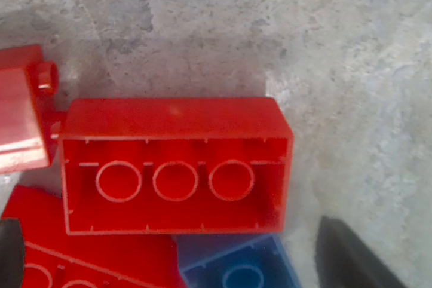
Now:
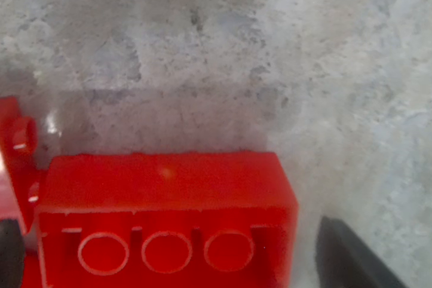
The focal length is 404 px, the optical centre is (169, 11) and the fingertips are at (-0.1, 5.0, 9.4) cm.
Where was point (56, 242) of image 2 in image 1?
[76, 169]
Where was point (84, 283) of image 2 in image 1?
[101, 209]
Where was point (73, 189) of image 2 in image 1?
[92, 121]
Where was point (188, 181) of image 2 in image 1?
[195, 117]
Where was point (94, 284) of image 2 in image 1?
[109, 210]
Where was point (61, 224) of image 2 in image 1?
[81, 153]
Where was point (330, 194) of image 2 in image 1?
[324, 142]
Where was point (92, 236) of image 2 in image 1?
[109, 165]
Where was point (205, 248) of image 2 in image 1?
[209, 177]
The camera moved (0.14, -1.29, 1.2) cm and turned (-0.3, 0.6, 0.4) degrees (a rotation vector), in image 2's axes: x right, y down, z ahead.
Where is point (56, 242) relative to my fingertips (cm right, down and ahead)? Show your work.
Same point in image 1: (76, 169)
Lens distortion: small
Corrected for the turn = (76, 169) rotated by (0.3, -0.6, -0.4) degrees = (73, 168)
Parallax in y = 168 - 242 = -74 px
Pixels from centre = 168 - 11 = 157 px
Depth = (focal length · move down - pixels from centre · move ahead) / parallax = (404 · (-1.29) - 157 · 1.2) / (-74) = (-521.16 - 188.4) / (-74) = -709.56 / (-74) = 9.6 cm
Right of the camera ≈ -2.7 cm
Down from the camera ≈ 5.1 cm
Offset = (right, down, depth) - fingertips = (-2.7, 5.1, 9.6) - (-0.1, 5.0, 9.4) = (-2.6, 0.1, 0.2) cm
Would closing now pinch that exact spot? maybe
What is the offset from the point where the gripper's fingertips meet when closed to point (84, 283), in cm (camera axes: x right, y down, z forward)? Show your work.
Same point in image 1: (101, 209)
Lens distortion: small
Corrected for the turn = (101, 209) rotated by (0.3, -0.6, -0.4) degrees = (98, 207)
Parallax in y = 207 - 283 = -76 px
Pixels from centre = 207 - 11 = 196 px
Depth = (focal length · move down - pixels from centre · move ahead) / parallax = (404 · (-1.29) - 196 · 1.2) / (-76) = (-521.16 - 235.2) / (-76) = -756.36 / (-76) = 10.0 cm
Right of the camera ≈ -2.1 cm
Down from the camera ≈ 6.3 cm
Offset = (right, down, depth) - fingertips = (-2.1, 6.3, 10.0) - (-0.1, 5.0, 9.4) = (-2.0, 1.3, 0.6) cm
Would closing now pinch that exact spot? maybe
